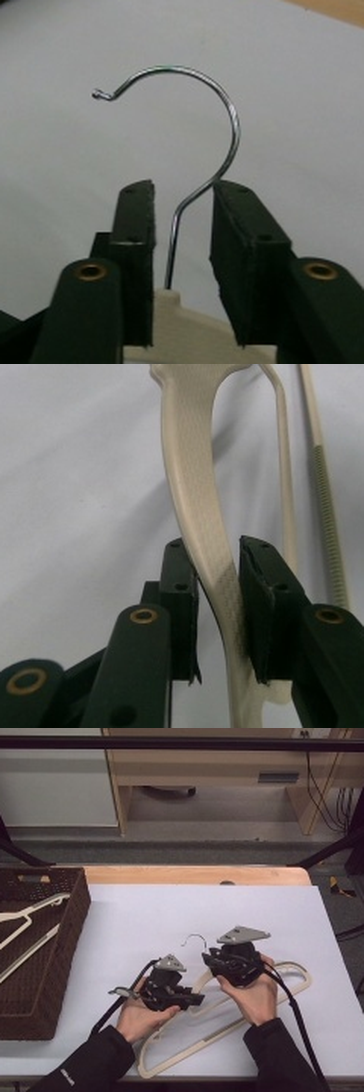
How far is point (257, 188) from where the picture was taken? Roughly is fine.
23 centimetres

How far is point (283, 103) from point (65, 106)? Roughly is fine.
16 centimetres

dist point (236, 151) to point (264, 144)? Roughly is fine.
2 centimetres

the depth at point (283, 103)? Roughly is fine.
28 centimetres

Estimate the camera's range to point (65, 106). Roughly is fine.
27 centimetres

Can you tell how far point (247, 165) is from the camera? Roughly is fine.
24 centimetres

